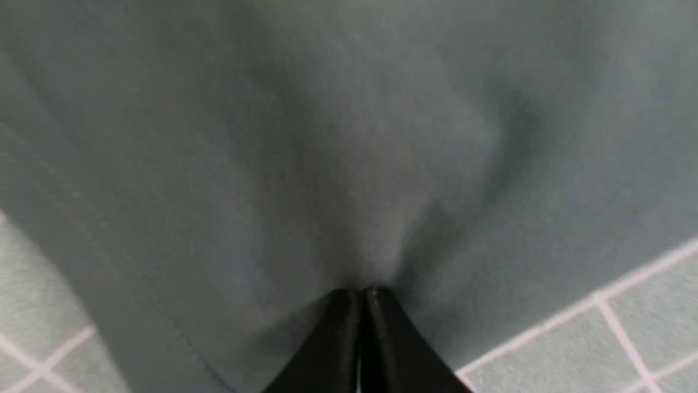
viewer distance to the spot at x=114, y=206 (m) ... 0.124
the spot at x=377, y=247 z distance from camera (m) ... 0.123
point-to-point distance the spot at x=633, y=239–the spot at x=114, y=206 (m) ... 0.133
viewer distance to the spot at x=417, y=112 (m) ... 0.112
